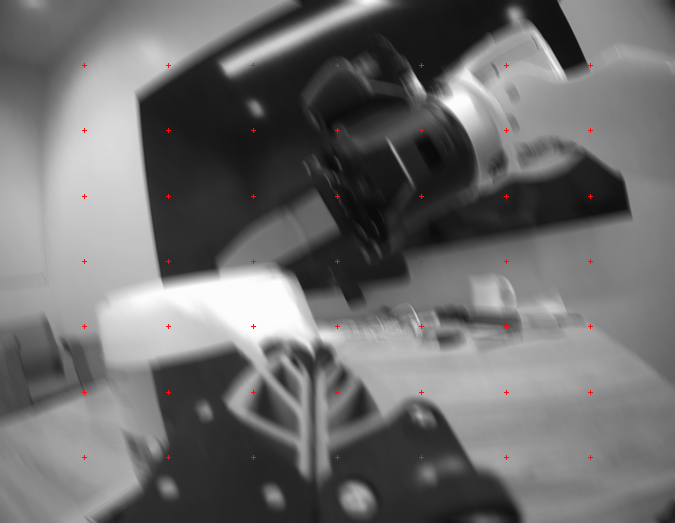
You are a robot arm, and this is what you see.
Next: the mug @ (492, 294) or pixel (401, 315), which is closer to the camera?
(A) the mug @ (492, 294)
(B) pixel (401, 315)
(A)
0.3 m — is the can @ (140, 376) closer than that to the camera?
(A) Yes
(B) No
(A)
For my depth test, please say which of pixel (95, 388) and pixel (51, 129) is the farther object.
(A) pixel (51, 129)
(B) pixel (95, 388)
(A)
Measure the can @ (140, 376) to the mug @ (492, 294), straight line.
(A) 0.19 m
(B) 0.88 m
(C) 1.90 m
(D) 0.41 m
(B)
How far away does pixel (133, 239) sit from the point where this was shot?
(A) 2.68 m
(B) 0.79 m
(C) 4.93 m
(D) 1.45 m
(D)
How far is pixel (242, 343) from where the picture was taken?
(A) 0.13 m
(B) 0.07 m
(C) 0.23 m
(A)
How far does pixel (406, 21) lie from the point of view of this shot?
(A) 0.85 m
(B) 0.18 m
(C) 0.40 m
(A)
